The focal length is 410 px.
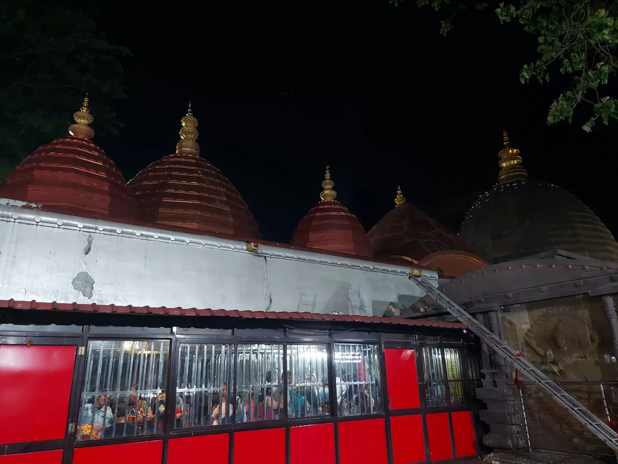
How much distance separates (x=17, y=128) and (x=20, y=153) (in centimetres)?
95

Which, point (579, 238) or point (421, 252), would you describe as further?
point (579, 238)

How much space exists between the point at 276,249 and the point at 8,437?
643 centimetres

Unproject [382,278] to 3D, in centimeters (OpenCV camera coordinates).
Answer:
(218, 138, 1218)

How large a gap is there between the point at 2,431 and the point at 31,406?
14.9 inches

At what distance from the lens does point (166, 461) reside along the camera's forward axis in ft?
19.5

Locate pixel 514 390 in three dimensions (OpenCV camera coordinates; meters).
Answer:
(4.19, 3.23, 8.37)

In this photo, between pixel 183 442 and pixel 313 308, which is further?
pixel 313 308

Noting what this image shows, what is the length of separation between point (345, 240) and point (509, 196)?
1370 centimetres

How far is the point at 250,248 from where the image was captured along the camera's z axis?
32.5 ft

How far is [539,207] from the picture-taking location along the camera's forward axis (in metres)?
22.2

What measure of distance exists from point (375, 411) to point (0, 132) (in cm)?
1359

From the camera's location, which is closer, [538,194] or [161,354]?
[161,354]

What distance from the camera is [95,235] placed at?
27.9 feet

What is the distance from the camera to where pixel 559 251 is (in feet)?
37.3

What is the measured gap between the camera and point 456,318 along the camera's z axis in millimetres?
9904

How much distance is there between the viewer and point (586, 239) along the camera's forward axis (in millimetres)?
21118

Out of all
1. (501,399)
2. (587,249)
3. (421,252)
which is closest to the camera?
(501,399)

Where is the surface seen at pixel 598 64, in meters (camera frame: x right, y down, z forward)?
(4.34, -2.51, 6.15)

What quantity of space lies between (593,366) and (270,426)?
7.18m

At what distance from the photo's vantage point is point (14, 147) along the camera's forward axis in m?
13.7

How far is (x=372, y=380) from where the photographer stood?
8.00 metres

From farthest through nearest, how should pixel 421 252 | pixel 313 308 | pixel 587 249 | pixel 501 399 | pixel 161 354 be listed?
1. pixel 587 249
2. pixel 421 252
3. pixel 313 308
4. pixel 501 399
5. pixel 161 354
